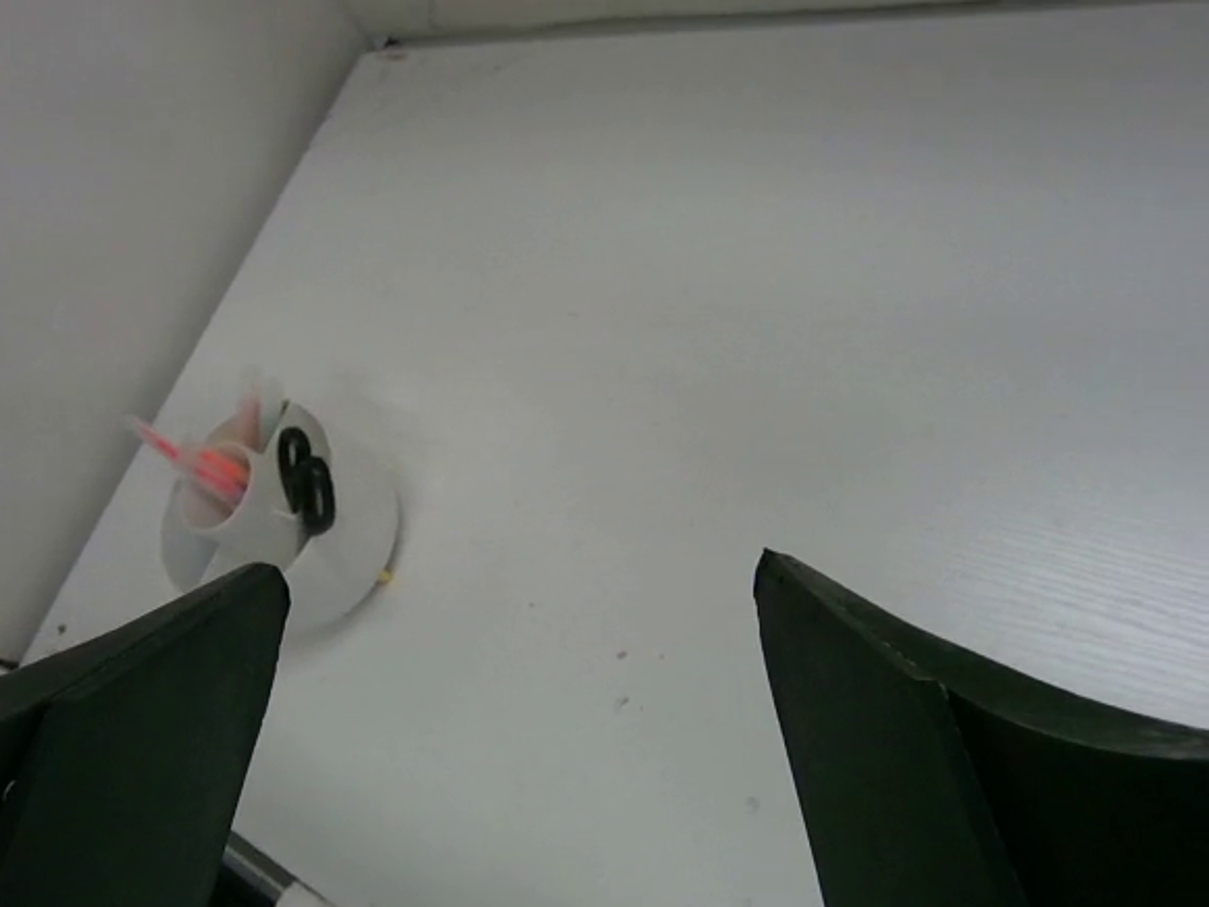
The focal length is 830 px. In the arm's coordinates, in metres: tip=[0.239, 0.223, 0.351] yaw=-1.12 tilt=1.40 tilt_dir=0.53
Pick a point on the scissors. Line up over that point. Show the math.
Scissors: at (304, 475)
Spot straight below the gripper: (822, 793)
Gap right in the picture: about -0.234 m
Gap up in the picture: about 0.168 m
Picture right, in the arm's axes = (cos(yaw), sin(yaw)) = (cos(-1.12), sin(-1.12)) = (0.436, -0.900)
Picture up, in the arm's axes = (-sin(yaw), cos(yaw)) = (0.900, 0.436)
Move = gap right * picture right + gap up * picture up = -0.234 * (0.436, -0.900) + 0.168 * (0.900, 0.436) = (0.049, 0.284) m
Goal = tip + move = (0.239, 0.223) + (0.049, 0.284) = (0.288, 0.507) m
Distance to move = sqrt(0.049^2 + 0.284^2) = 0.288 m
Lined up before the move (within 0.02 m)? 0.288 >= 0.02, so no
